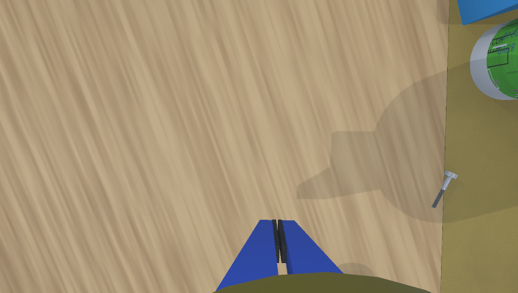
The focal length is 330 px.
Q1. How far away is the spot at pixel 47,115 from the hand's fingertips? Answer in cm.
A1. 15.7 cm.

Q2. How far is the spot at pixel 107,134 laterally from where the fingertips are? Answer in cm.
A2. 10.5 cm left.

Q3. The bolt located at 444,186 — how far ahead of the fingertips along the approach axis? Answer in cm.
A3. 3.4 cm.

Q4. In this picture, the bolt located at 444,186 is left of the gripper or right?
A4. Right.

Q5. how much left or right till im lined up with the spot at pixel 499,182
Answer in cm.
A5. 14.5 cm right.

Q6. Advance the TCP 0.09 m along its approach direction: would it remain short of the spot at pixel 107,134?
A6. No.

